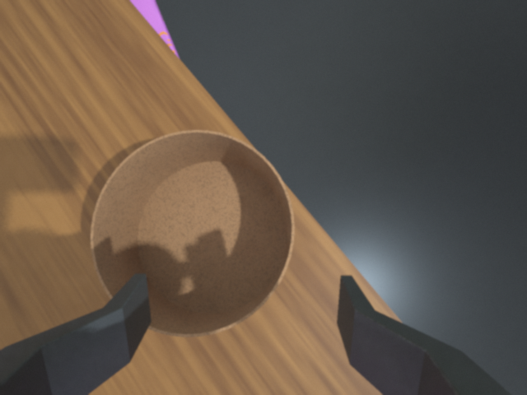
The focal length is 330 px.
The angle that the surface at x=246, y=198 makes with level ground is 0°.
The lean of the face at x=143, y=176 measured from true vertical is 2°.
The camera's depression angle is 79°.
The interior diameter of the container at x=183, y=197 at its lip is 4 inches.
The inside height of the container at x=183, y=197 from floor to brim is 2 inches.
